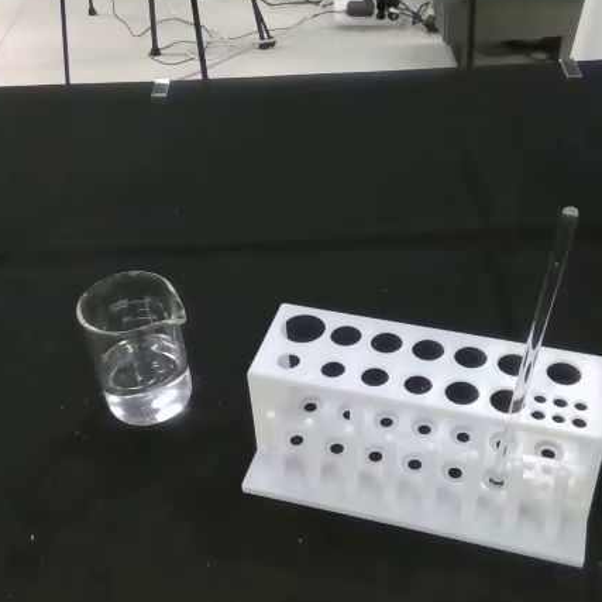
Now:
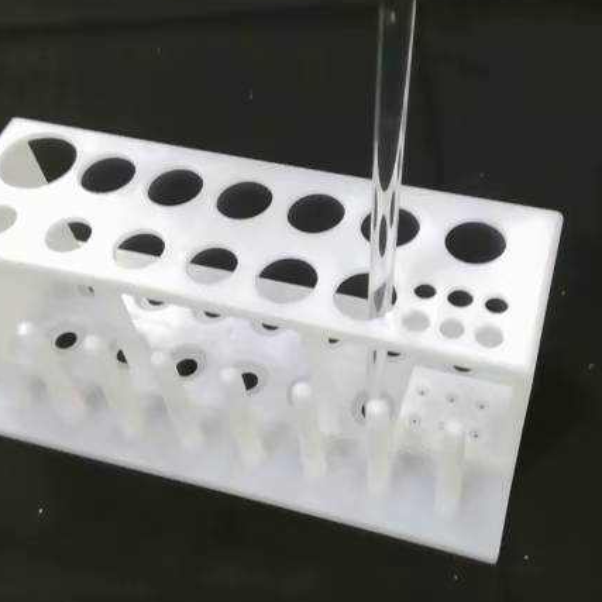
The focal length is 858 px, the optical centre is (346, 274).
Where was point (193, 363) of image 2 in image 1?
[378, 455]
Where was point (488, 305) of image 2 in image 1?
[576, 406]
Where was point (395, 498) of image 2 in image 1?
[518, 530]
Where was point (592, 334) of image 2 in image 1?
out of view
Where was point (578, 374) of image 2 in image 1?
out of view
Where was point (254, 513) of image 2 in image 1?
[432, 541]
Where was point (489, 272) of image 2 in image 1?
[574, 389]
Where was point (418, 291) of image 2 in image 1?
[536, 398]
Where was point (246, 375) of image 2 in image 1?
[413, 462]
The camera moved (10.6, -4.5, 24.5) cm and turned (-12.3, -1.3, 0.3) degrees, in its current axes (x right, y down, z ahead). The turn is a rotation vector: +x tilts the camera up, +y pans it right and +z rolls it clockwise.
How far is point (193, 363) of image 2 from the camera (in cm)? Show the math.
Same point in image 1: (378, 455)
Lens distortion: small
With the camera's turn undone = (378, 455) rotated by (12.3, 1.3, -0.3) degrees = (397, 268)
Disparity in x = 397 - 193 = 204 px
Pixels from centre = 397 - 346 = 51 px
Depth = (focal length * move right - pixels from centre * move ahead) / disparity = (858 * 10.6 - 51 * 24.5) / 204 = (9094.8 - 1249.5) / 204 = 7845.3 / 204 = 38.5 cm
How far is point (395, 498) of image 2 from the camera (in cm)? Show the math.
Same point in image 1: (518, 530)
Lens distortion: small
With the camera's turn undone = (518, 530) rotated by (12.3, 1.3, -0.3) degrees = (532, 339)
Disparity in y = 339 - 498 = -159 px
Pixels from centre = 339 - 274 = 65 px
Depth = (focal length * move down - pixels from centre * move ahead) / disparity = (858 * (-4.5) - 65 * 24.5) / (-159) = (-3861 - 1592.5) / (-159) = -5453.5 / (-159) = 34.3 cm
